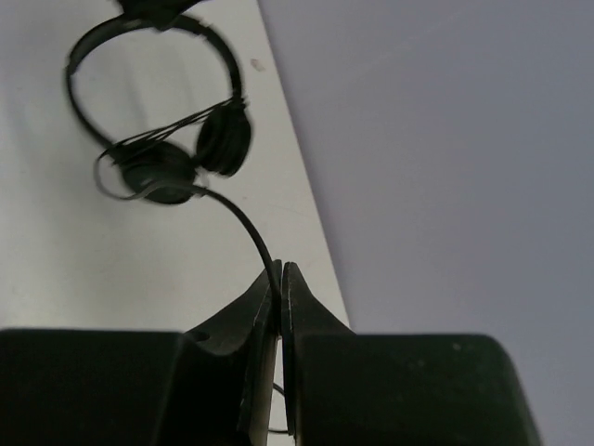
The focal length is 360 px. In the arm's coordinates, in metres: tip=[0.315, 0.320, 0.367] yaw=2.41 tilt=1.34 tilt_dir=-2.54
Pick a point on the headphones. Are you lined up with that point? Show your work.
Headphones: at (145, 158)
Spot straight below the gripper: (59, 321)
Offset right in the image: about 0.003 m
Offset up in the image: about 0.130 m
Image right, in the arm's axes = (cos(yaw), sin(yaw)) = (cos(2.41), sin(2.41)) = (-0.744, 0.668)
Image up, in the arm's axes = (-sin(yaw), cos(yaw)) = (-0.668, -0.744)
Move = offset right * image right + offset up * image up = 0.003 * (-0.744, 0.668) + 0.130 * (-0.668, -0.744) = (-0.089, -0.095) m
Target = tip + move = (0.315, 0.320) + (-0.089, -0.095) = (0.226, 0.225) m
Length of the move = sqrt((-0.089)^2 + (-0.095)^2) = 0.130 m
Lined up (within 0.02 m)? 0.130 >= 0.02, so no
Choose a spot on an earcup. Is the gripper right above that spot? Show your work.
Earcup: at (224, 141)
Spot straight below the gripper: (59, 321)
Offset right in the image: about 0.060 m
Offset up in the image: about 0.160 m
Image right, in the arm's axes = (cos(yaw), sin(yaw)) = (cos(2.41), sin(2.41)) = (-0.744, 0.668)
Image up, in the arm's axes = (-sin(yaw), cos(yaw)) = (-0.668, -0.744)
Move = offset right * image right + offset up * image up = 0.060 * (-0.744, 0.668) + 0.160 * (-0.668, -0.744) = (-0.152, -0.079) m
Target = tip + move = (0.315, 0.320) + (-0.152, -0.079) = (0.163, 0.241) m
Length of the move = sqrt((-0.152)^2 + (-0.079)^2) = 0.171 m
Lined up (within 0.02 m)? 0.171 >= 0.02, so no
